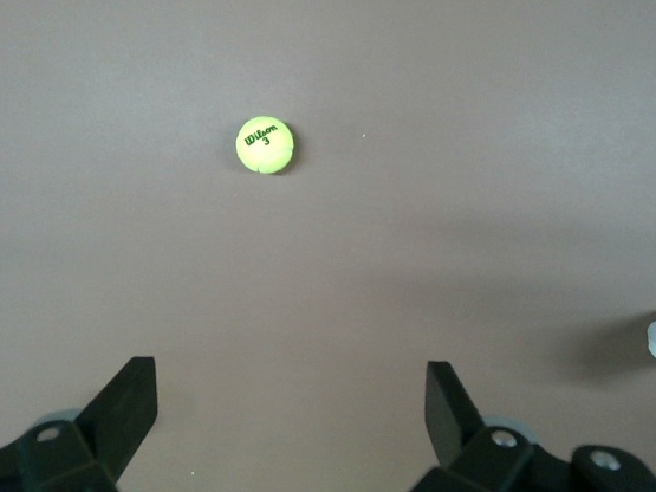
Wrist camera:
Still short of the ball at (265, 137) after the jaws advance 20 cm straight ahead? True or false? true
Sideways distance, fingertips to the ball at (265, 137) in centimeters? left by 5 cm
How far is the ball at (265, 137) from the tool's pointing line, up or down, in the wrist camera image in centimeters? up by 12 cm
